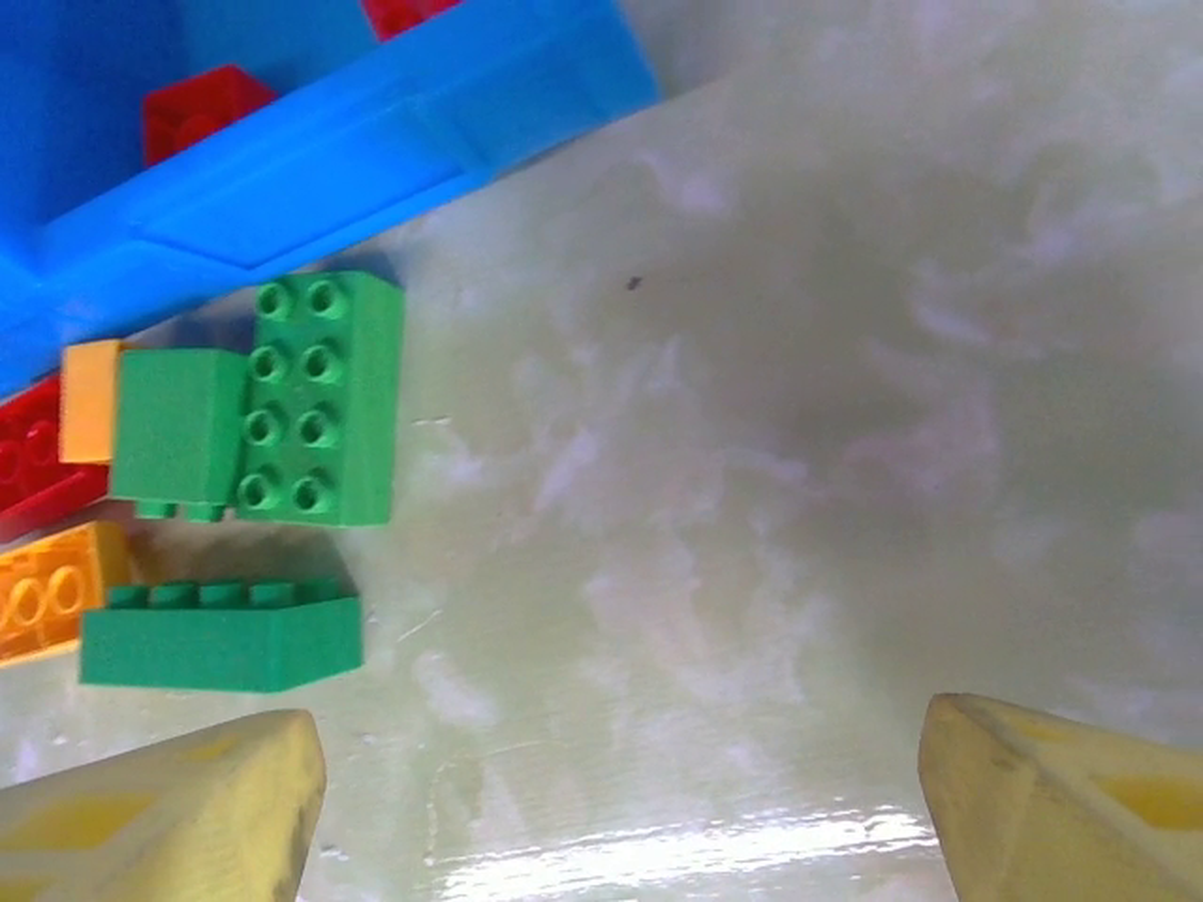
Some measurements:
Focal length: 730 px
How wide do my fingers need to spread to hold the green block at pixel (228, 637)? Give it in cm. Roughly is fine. Edge to edge, the green block at pixel (228, 637) spans 3cm.
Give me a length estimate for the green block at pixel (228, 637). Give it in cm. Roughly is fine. Measured end to end, the green block at pixel (228, 637) is approximately 7cm.
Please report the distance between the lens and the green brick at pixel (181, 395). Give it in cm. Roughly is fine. The distance between the lens and the green brick at pixel (181, 395) is 18cm.
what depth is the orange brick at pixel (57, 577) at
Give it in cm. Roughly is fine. From the lens, the orange brick at pixel (57, 577) is about 21cm away.
